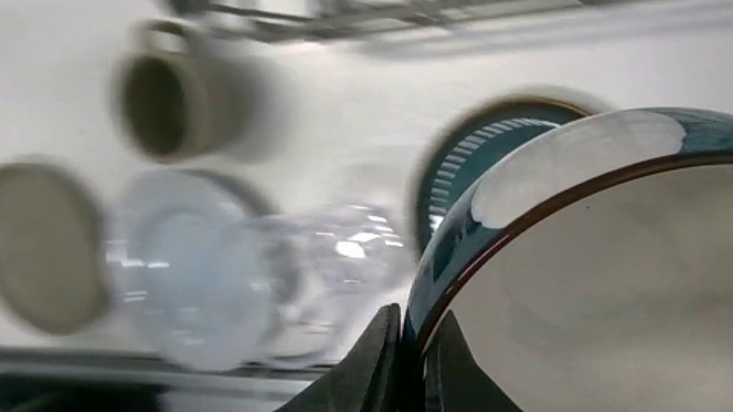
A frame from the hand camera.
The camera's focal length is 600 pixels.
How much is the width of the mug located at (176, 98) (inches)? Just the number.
3
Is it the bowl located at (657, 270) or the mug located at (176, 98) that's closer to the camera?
bowl
